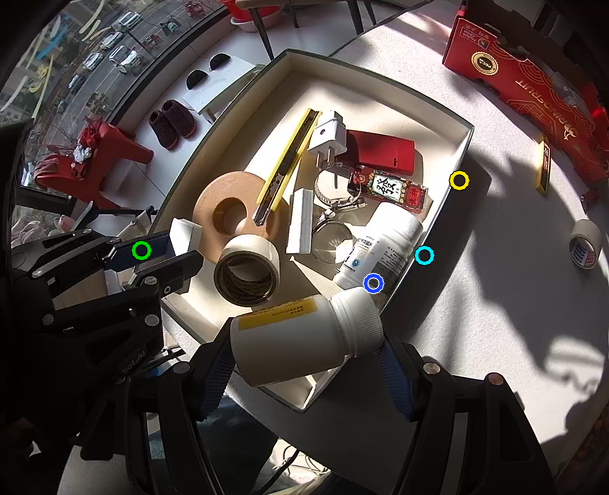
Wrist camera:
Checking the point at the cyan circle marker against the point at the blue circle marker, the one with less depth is the point at the blue circle marker.
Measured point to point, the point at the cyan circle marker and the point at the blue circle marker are 69 mm apart.
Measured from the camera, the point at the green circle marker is 129 mm away.
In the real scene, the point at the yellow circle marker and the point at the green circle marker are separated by 269 mm, point to point.
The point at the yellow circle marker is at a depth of 179 mm.
